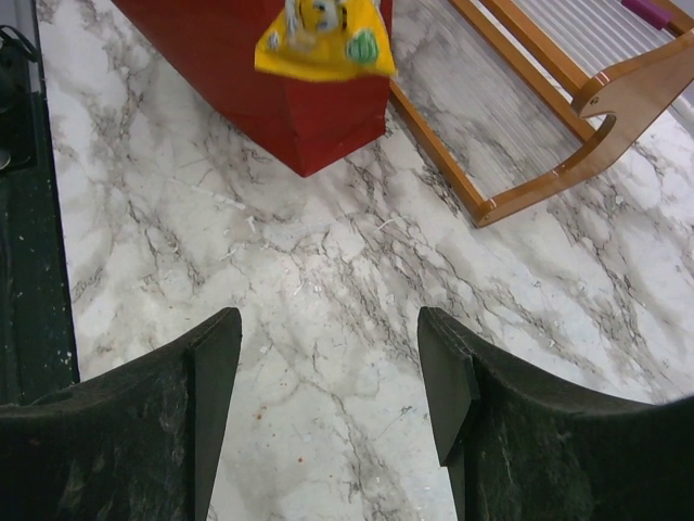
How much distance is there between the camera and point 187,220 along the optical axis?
425mm

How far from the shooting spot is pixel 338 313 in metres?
0.391

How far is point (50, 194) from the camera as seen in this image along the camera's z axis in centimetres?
43.1

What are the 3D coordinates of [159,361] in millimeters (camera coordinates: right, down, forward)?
(-42, 22, 94)

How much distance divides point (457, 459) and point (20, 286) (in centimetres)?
43.7

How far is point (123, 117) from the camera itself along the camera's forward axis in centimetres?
47.8

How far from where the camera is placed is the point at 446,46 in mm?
554

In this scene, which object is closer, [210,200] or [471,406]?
[471,406]

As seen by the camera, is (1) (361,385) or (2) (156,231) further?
(2) (156,231)

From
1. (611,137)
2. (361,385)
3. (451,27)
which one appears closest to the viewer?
(361,385)

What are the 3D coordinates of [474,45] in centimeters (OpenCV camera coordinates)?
(16.5, -28.6, 55.8)

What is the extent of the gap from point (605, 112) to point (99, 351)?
1.510 ft

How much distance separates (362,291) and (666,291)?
301 mm

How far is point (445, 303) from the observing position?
40.0 centimetres

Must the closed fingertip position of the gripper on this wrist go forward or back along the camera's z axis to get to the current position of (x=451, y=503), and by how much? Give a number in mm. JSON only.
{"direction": "back", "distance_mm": 43}

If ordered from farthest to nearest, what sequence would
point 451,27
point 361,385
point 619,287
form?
point 451,27
point 619,287
point 361,385

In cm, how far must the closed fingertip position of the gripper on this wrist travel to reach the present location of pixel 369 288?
25.5

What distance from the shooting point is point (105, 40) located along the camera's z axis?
53.1 centimetres

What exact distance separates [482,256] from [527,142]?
0.541 ft

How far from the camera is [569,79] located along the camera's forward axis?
1.008 ft

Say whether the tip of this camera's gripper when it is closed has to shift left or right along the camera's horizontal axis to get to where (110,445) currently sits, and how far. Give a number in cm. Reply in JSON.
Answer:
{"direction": "left", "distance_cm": 3.0}

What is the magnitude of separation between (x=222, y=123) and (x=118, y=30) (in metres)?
0.215

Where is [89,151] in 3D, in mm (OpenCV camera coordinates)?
(-280, -120, 456)

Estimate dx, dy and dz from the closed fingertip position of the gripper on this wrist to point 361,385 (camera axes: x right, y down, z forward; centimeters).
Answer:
(1.8, 8.7, 21.5)

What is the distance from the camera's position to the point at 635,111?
0.359 meters

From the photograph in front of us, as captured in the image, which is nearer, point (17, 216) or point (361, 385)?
point (361, 385)

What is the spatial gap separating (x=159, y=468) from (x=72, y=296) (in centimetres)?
37.3
